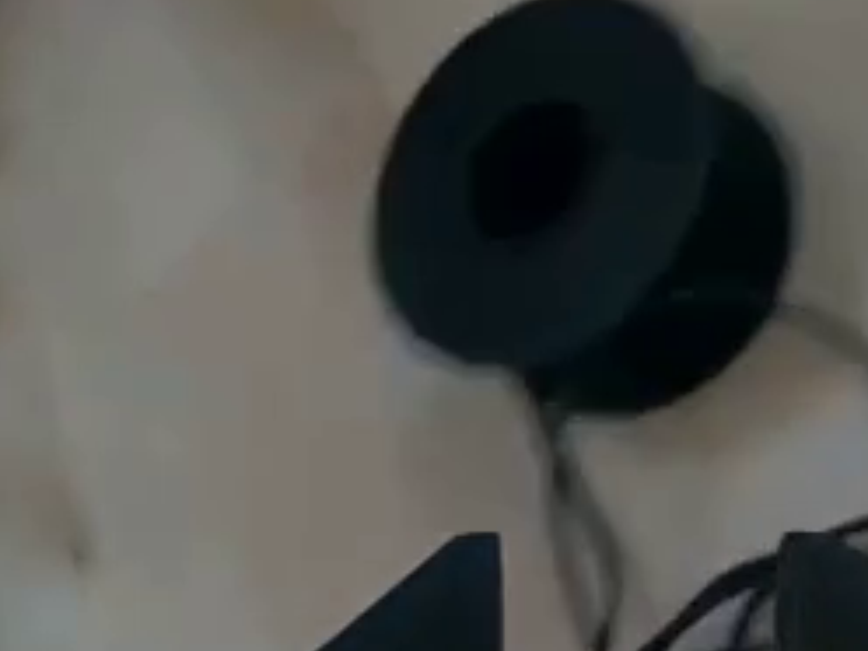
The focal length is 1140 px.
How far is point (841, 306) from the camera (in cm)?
18.3
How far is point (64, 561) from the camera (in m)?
0.28
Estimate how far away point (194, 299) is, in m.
0.28
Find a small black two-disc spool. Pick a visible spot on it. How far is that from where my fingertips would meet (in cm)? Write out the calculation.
Where the fingertips would meet: pixel (642, 576), depth ≈ 10.9 cm
Small black two-disc spool: pixel (582, 190), depth ≈ 18.0 cm
Forward = object depth − fingertip depth = 18.0 − 10.9 = 7.1 cm
Right of the fingertips ≈ -0.3 cm
Down from the fingertips ≈ -4.9 cm
Total distance = √(forward² + right² + down²) = √(7.1² + (-0.3)² + (-4.9)²) = 8.6 cm
